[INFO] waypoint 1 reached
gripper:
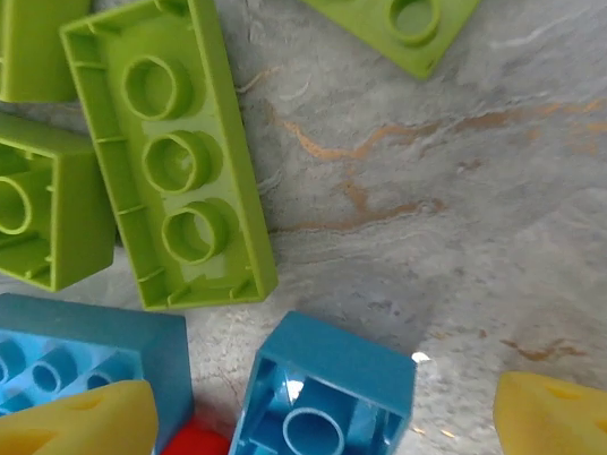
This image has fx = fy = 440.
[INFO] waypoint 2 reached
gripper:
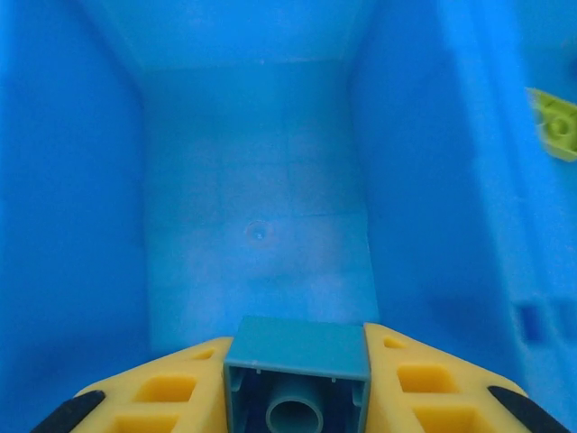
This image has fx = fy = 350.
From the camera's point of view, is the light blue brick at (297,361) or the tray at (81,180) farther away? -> The farther one is the tray.
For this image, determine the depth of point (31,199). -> Roughly 103 mm.
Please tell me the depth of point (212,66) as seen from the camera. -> Close to 218 mm.
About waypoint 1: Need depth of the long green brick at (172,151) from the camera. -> About 100 mm from the camera.
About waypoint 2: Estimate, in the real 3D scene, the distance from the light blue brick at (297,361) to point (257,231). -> It's about 130 mm.
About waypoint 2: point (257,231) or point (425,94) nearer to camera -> Pretty sure it's point (425,94).
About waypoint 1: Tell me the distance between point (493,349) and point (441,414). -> About 22 mm apart.
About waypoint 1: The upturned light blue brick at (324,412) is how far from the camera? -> I'd say 87 mm.
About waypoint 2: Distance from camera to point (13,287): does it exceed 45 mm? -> Yes.
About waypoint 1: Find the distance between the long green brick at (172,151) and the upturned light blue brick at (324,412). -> I'd say 64 mm.
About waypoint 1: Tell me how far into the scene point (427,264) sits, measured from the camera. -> It's roughly 96 mm from the lens.
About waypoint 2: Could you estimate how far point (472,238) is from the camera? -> Looks like 106 mm.
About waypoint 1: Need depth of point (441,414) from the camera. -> Roughly 104 mm from the viewpoint.
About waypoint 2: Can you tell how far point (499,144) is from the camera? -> Point (499,144) sits about 101 mm away.
